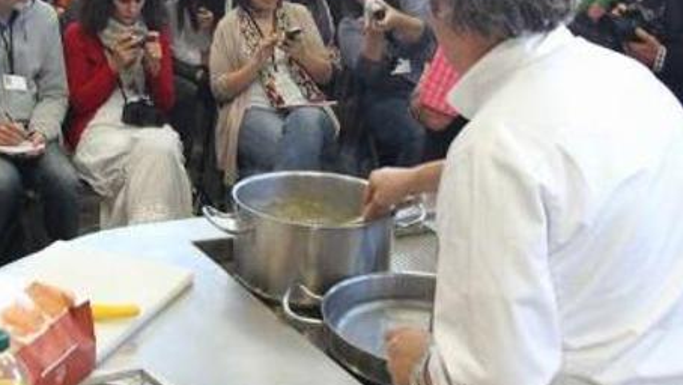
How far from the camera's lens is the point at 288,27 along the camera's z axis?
4.12 metres

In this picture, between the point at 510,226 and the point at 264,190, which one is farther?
the point at 264,190

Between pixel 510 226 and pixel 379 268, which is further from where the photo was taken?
pixel 379 268

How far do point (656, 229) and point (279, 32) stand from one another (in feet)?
9.51

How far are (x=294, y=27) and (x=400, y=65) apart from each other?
44 cm

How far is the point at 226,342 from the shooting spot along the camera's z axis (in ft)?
5.14

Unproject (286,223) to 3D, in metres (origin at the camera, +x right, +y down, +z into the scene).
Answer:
(-0.09, 0.05, 1.68)

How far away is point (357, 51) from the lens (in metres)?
4.22

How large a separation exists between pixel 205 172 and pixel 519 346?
301cm

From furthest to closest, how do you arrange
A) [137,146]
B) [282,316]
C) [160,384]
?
[137,146], [282,316], [160,384]

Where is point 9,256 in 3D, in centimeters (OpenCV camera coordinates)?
(-112, 22, 357)

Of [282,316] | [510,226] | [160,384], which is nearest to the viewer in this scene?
[510,226]

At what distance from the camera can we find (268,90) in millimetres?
4029

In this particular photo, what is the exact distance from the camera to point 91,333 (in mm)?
1368

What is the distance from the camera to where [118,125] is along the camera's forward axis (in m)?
3.66

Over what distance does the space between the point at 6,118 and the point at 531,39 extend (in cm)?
259

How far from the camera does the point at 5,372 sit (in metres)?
1.09

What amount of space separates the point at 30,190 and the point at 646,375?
2587 millimetres

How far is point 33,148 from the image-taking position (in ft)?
11.2

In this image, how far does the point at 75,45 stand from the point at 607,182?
9.23 ft

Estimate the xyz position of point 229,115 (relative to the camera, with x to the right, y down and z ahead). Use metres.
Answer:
(-0.42, -0.29, 3.97)

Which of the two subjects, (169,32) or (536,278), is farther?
(169,32)

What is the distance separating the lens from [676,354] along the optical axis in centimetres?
133
